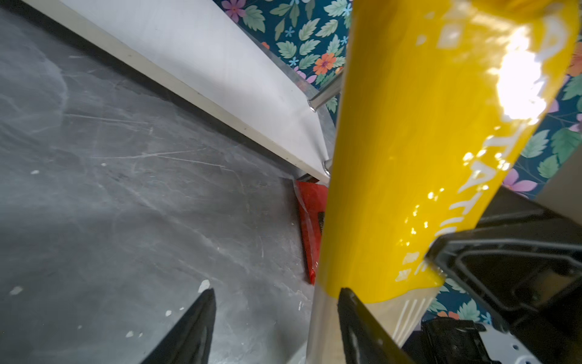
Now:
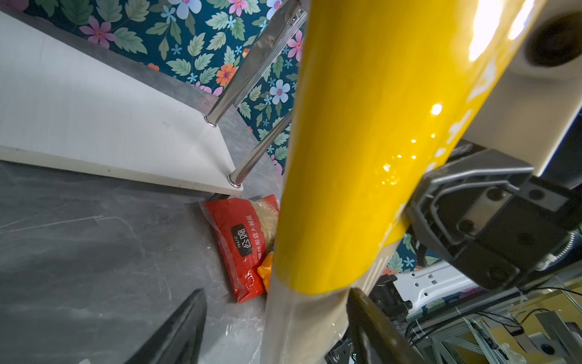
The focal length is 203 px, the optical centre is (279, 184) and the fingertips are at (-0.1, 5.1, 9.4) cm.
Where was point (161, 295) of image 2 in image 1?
[257, 251]
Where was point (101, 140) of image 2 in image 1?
[243, 101]
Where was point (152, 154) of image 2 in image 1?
[273, 123]
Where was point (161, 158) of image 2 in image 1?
[279, 128]
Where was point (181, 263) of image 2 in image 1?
[272, 229]
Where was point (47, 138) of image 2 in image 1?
[214, 90]
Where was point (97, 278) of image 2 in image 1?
[218, 217]
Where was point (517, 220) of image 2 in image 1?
out of view
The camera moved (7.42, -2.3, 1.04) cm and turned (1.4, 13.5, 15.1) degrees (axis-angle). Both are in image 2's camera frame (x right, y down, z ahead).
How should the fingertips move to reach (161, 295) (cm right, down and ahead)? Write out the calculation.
Same point in image 1: (257, 251)
Lens distortion: small
With the camera's turn undone = (257, 251) rotated by (-1.4, -13.5, -15.1) degrees = (227, 270)
Disparity in x = 227 − 161 = 66 px
Pixels from centre = 227 − 279 = -52 px
Depth = (focal length × move right − pixels from centre × move ahead) ÷ disparity = (203 × 7.42 − (-52) × 1.04) ÷ 66 = (1506.26 − (-54.08)) ÷ 66 = 1560.34 ÷ 66 = 23.6 cm
Right of the camera ≈ -13.7 cm
Down from the camera ≈ 12.1 cm
From the fingertips = (right, down, depth) − fingertips = (-13.7, 12.1, 23.6) − (-0.1, 5.1, 9.4) = (-13.6, 7.0, 14.2) cm
Between the fingers? no
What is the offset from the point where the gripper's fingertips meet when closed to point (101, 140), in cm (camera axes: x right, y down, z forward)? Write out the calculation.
Same point in image 1: (243, 101)
Lens distortion: small
With the camera's turn undone = (243, 101) rotated by (-1.4, -13.5, -15.1) degrees = (169, 120)
Disparity in x = 169 − 101 = 68 px
Pixels from centre = 169 − 279 = -110 px
Depth = (focal length × move right − pixels from centre × move ahead) ÷ disparity = (203 × 7.42 − (-110) × 1.04) ÷ 68 = (1506.26 − (-114.4)) ÷ 68 = 1620.66 ÷ 68 = 23.8 cm
Right of the camera ≈ -20.9 cm
Down from the camera ≈ -4.9 cm
From the fingertips = (right, down, depth) − fingertips = (-20.9, -4.9, 23.8) − (-0.1, 5.1, 9.4) = (-20.8, -10.0, 14.4) cm
Between the fingers? no
